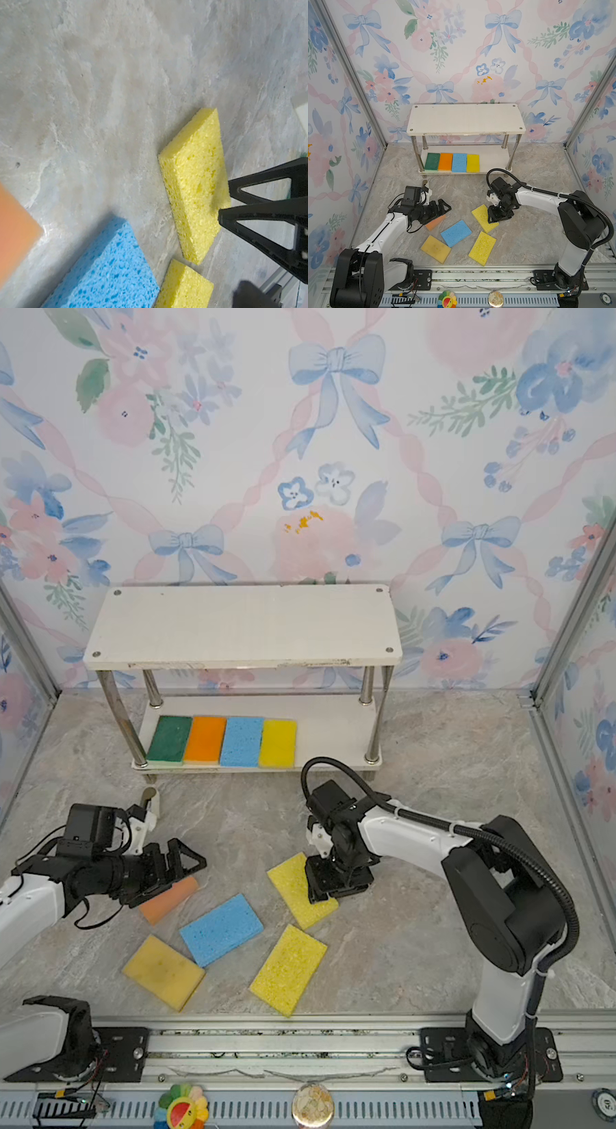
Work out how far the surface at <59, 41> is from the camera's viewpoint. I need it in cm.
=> 14.6
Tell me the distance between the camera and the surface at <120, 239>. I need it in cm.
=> 19.5
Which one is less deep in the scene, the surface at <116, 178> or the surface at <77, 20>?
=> surface at <77, 20>
